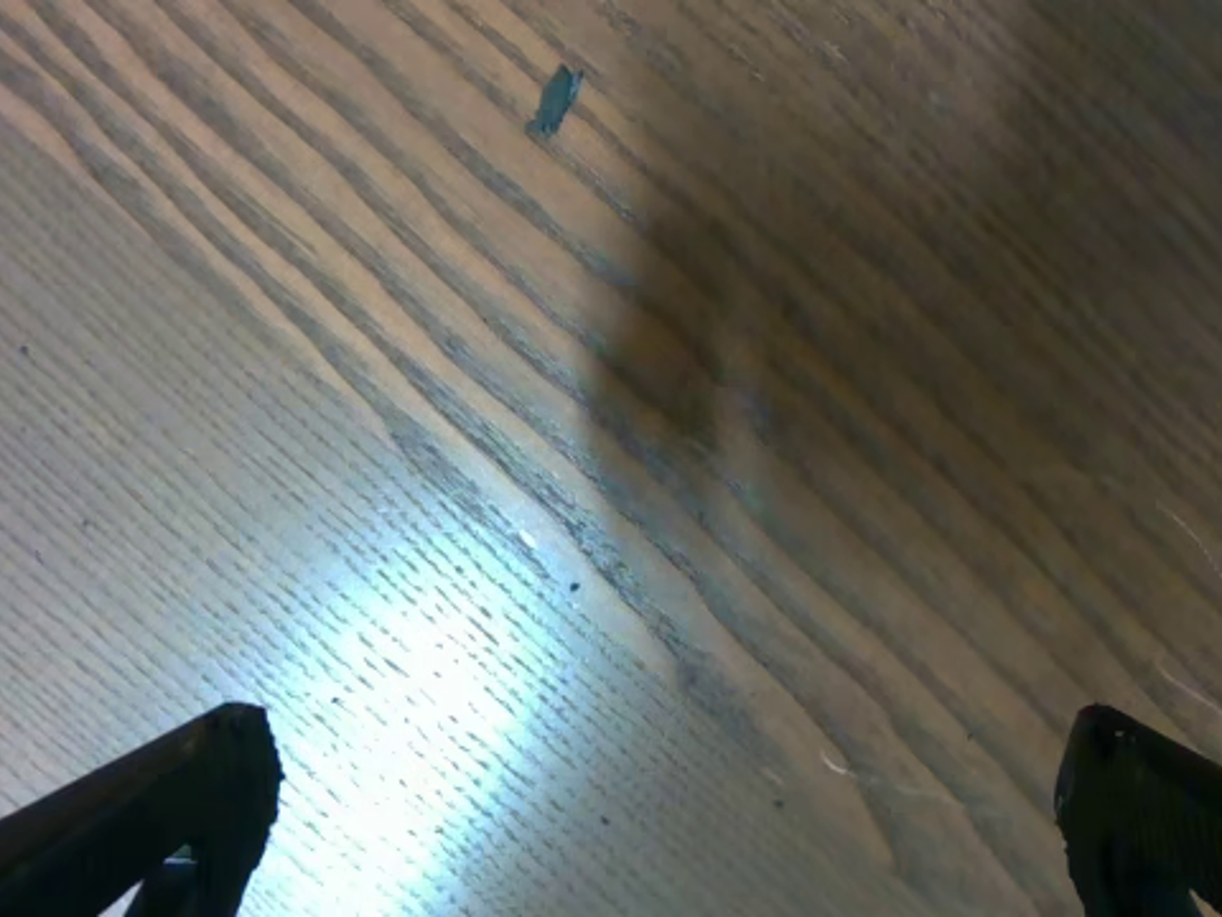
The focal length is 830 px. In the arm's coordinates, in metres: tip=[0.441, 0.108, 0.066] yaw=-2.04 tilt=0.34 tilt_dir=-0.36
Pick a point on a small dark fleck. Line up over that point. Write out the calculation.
Small dark fleck: pixel (558, 98)
Spot straight below the gripper: (662, 574)
Offset right in the image ≈ -0.022 m
Offset up in the image ≈ 0.096 m
Image right, in the arm's axes = (cos(yaw), sin(yaw)) = (cos(-2.04), sin(-2.04)) = (-0.452, -0.892)
Image up, in the arm's axes = (-sin(yaw), cos(yaw)) = (0.892, -0.452)
Move = offset right * image right + offset up * image up = -0.022 * (-0.452, -0.892) + 0.096 * (0.892, -0.452) = (0.096, -0.024) m
Target = tip + move = (0.441, 0.108) + (0.096, -0.024) = (0.537, 0.084) m
Distance to move = sqrt(0.096^2 + (-0.024)^2) = 0.099 m
Lined up already (within 0.02 m)? 0.099 >= 0.02, so no
